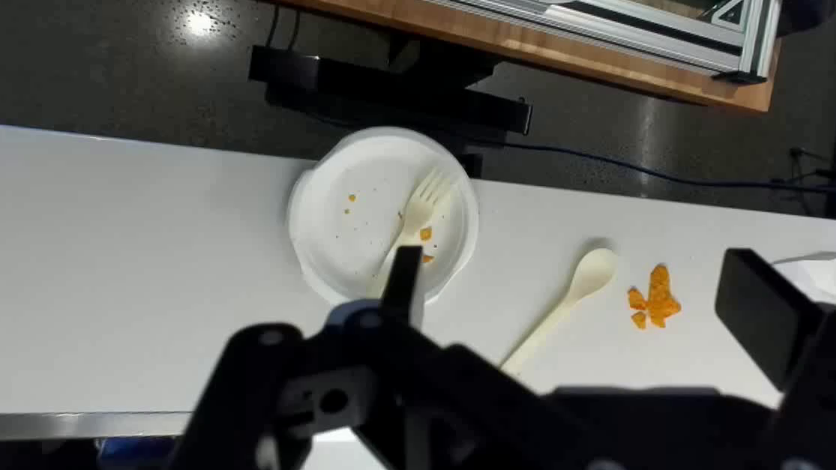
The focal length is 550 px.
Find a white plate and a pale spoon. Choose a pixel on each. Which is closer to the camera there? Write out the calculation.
White plate: at (323, 215), depth ≈ 43.7 cm
Pale spoon: at (593, 273), depth ≈ 49.8 cm
Compare the depths: 43.7 < 49.8
Closer: white plate
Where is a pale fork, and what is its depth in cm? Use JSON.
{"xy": [420, 211], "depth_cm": 45.4}
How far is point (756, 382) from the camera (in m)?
0.55
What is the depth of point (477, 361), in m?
0.10
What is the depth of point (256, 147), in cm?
108.0
